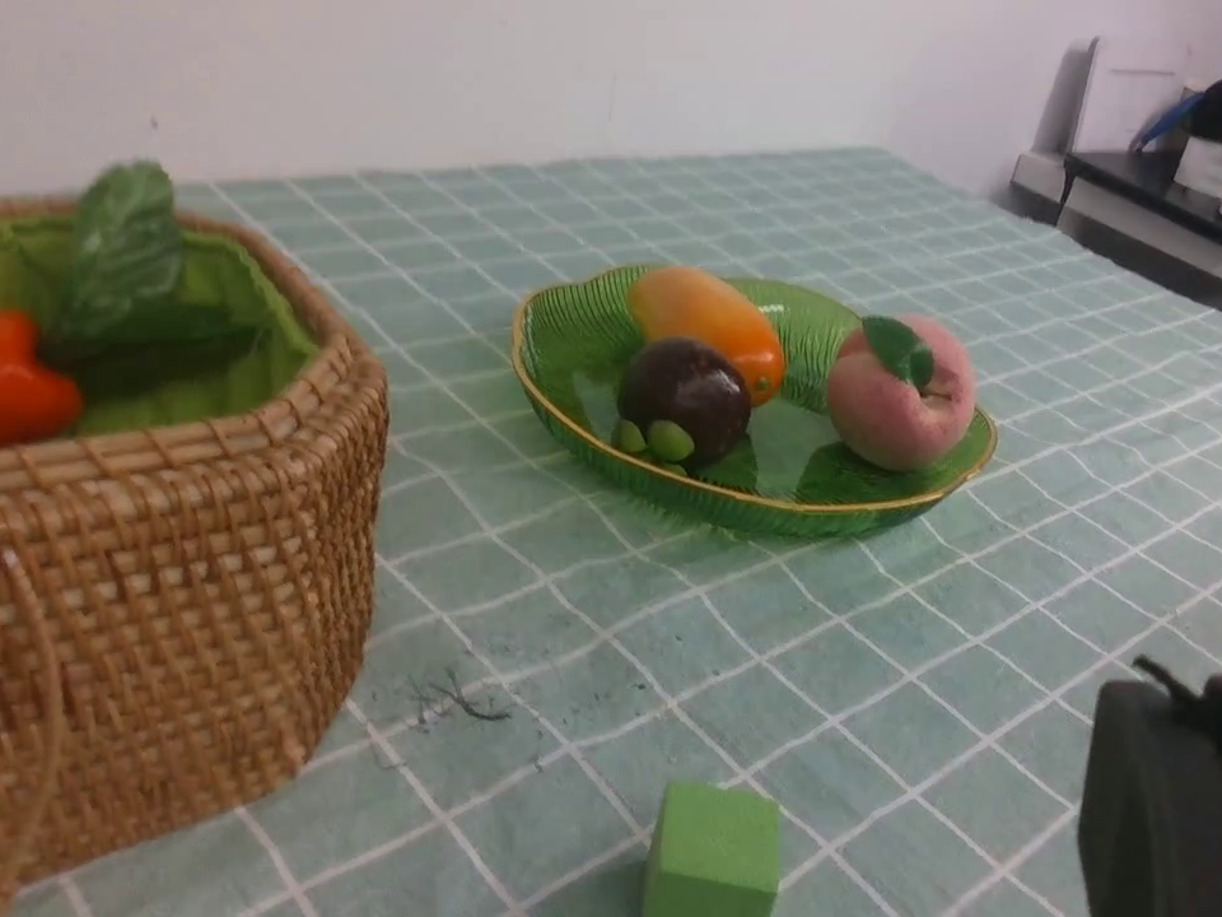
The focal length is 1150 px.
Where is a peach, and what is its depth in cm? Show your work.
Pixel: (900, 424)
Edges: (828, 393), (974, 393)
Apparent size = 974 - 828 = 146 px
True size ≈ 7.4 cm
Distance from the camera = focal length × true size / apparent size = 1150 × 7.4 / 146 = 58.3 cm
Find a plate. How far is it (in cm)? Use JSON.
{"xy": [572, 352], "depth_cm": 62.9}
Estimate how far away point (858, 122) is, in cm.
126.1
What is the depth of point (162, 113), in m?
0.734
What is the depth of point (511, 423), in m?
0.593
